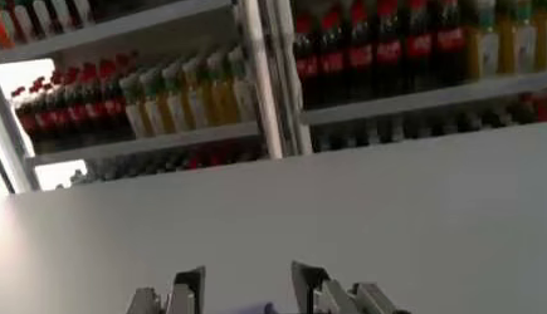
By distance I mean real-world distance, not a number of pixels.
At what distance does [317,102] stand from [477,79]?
0.395m

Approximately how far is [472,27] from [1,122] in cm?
219.6

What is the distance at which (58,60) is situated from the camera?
164.2 cm

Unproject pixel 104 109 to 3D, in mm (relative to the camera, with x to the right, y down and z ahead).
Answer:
(-540, -151, 1307)

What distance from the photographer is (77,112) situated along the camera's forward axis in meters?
1.320

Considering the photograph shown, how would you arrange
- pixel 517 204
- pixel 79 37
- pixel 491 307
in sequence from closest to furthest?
1. pixel 491 307
2. pixel 517 204
3. pixel 79 37

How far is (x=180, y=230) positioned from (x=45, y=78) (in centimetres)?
125.4

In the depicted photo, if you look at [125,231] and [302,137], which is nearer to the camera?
[125,231]

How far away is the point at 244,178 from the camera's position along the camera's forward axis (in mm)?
639

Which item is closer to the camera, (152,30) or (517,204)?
(517,204)

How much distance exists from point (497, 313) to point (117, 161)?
1.471 metres

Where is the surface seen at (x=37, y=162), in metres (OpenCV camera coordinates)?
(-0.841, 0.018, 1.418)

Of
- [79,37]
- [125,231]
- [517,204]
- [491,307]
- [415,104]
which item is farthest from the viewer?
[79,37]

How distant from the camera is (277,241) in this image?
46.0 centimetres

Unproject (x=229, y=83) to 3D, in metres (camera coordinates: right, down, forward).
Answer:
(-0.129, -0.209, 1.207)

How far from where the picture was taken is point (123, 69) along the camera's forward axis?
1.348 metres

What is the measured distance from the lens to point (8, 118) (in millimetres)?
2128

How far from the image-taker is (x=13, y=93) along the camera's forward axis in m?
1.383

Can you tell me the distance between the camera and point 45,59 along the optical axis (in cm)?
168.9

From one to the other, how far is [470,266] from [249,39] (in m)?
0.792

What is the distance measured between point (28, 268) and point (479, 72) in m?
1.053

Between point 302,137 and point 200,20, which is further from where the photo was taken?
point 200,20

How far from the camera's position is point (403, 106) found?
1111 mm
